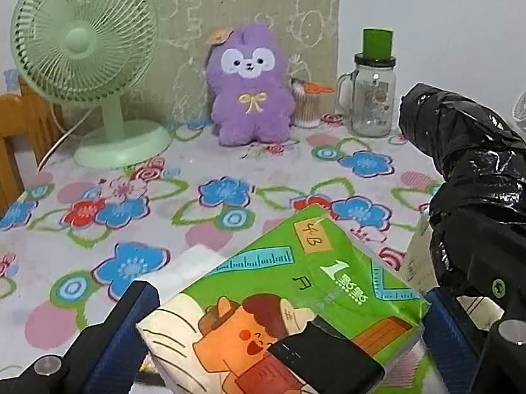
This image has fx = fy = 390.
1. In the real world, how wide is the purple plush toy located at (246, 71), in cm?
Close to 12.7 centimetres.
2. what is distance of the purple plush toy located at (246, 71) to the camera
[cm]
62.7 centimetres from the camera.
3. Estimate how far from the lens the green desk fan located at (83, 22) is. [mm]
Maybe 427 millimetres.
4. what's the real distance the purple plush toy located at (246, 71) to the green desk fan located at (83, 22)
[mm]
The distance is about 279 millimetres.
